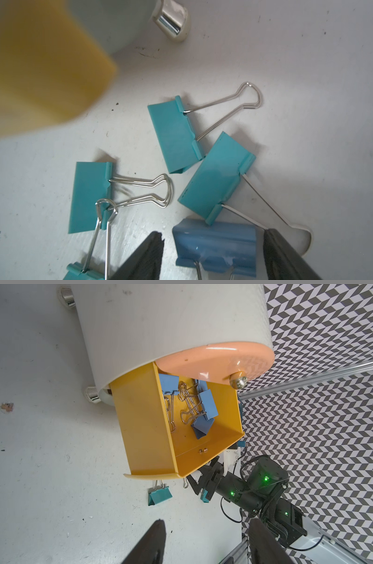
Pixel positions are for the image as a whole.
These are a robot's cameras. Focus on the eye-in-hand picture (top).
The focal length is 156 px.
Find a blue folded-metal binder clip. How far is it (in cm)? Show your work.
Location: (215, 244)
Edge pixels: (175, 243), (256, 251)
Size in the image = √((256 - 175)² + (251 - 243)²) = 81 px
Real size ≈ 4.6 cm
Distance = focal length · real size / size in the image = 156 · 4.6 / 81 = 8.9 cm
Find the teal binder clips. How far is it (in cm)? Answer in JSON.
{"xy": [217, 179], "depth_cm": 9.5}
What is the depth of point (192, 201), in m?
0.096
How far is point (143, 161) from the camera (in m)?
0.123
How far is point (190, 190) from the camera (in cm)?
9.7
